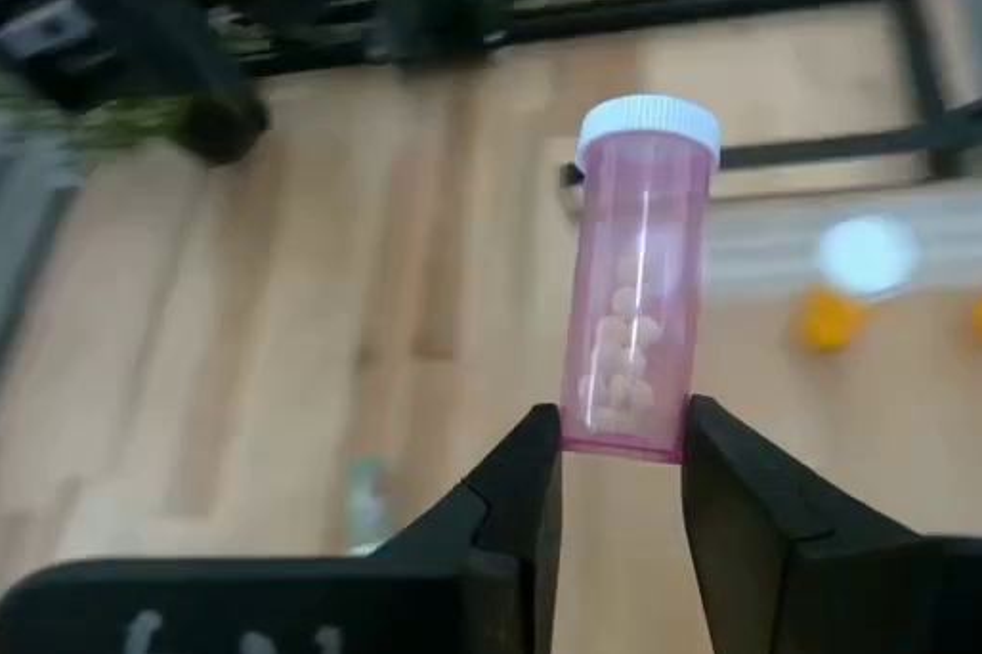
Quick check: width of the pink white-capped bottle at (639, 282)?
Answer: Just about 0.023 m.
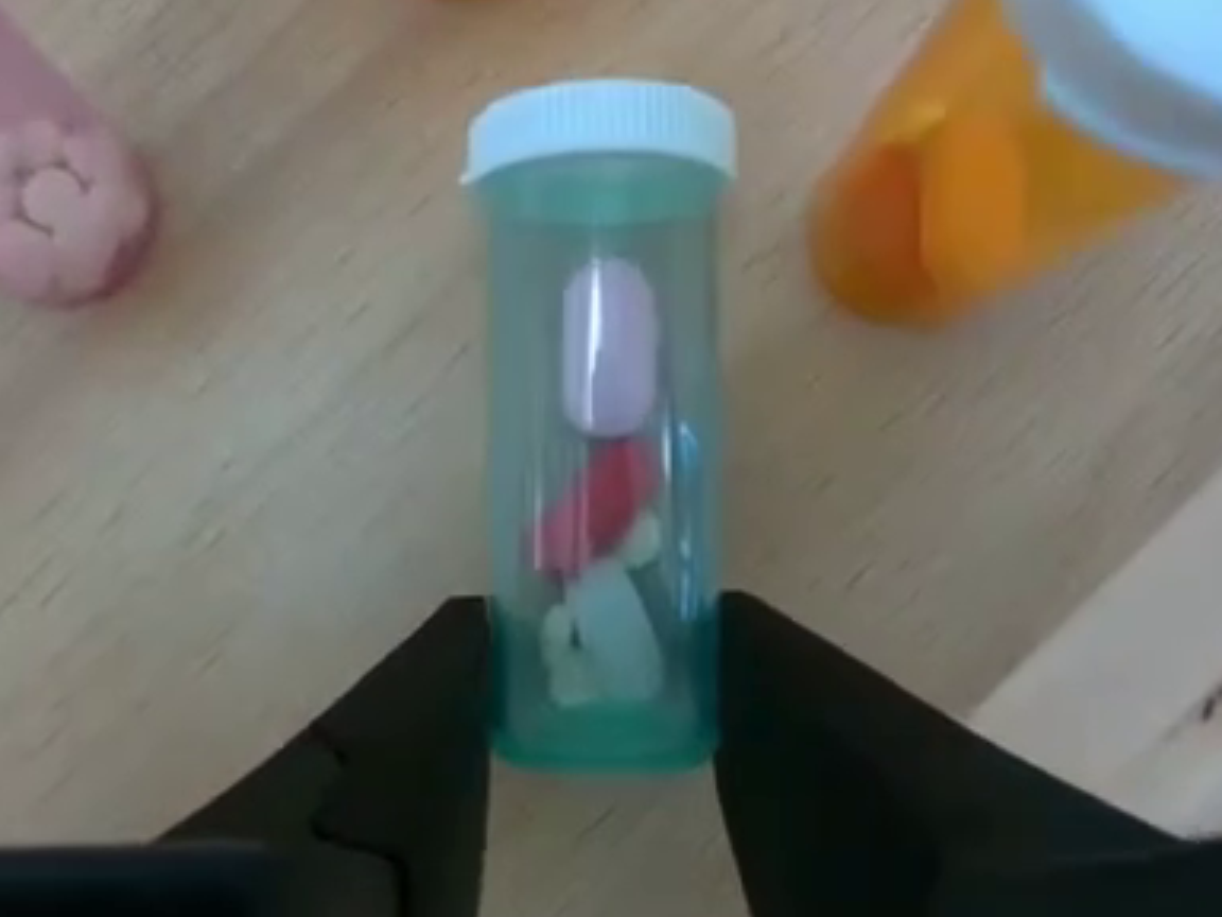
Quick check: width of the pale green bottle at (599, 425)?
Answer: Just about 0.023 m.
